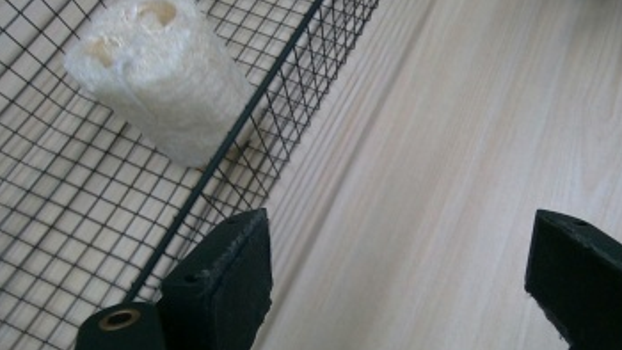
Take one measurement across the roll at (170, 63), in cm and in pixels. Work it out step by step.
Actual span ≈ 5.8 cm
Opposite edges: (126, 119), (206, 19)
Span in pixels = √((206 − 126)² + (119 − 19)²) = 128 px
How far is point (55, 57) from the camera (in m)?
0.26
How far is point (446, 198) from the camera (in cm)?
23.0
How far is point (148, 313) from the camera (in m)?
0.06
